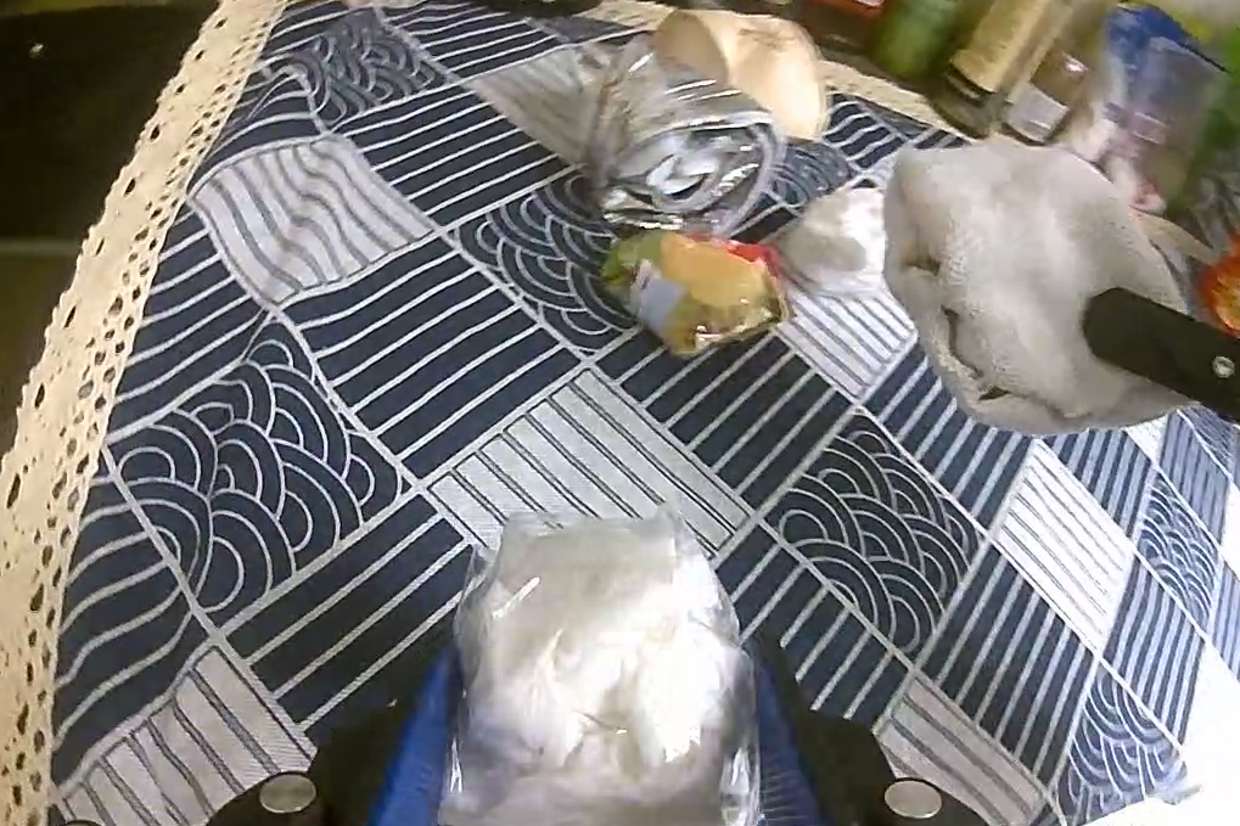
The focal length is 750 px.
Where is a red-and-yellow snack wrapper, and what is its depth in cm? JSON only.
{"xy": [701, 276], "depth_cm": 25.7}
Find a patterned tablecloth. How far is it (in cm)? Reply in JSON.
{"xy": [263, 411], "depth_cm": 20.8}
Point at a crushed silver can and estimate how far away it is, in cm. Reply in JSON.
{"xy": [680, 147], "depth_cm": 24.6}
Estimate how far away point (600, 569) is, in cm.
11.4
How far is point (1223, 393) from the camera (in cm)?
13.1
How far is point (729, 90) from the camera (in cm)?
25.2
